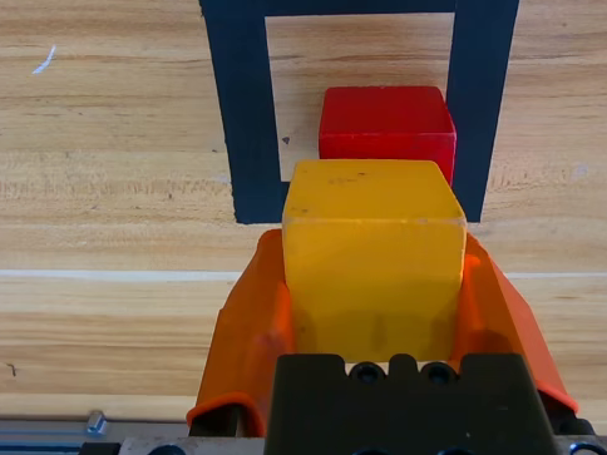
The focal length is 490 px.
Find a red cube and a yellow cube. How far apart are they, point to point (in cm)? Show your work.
Red cube: at (374, 122), depth ≈ 14.5 cm
Yellow cube: at (374, 227), depth ≈ 11.1 cm
Gap across the image ≈ 3.1 cm
Depth gap = 14.5 - 11.1 = 3.4 cm
Straight-line distance = √(gap across the image² + depth gap²) = √(3.1² + 3.4²) = 4.6 cm
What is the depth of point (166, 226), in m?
0.211
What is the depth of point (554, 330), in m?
0.241
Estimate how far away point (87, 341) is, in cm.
25.3
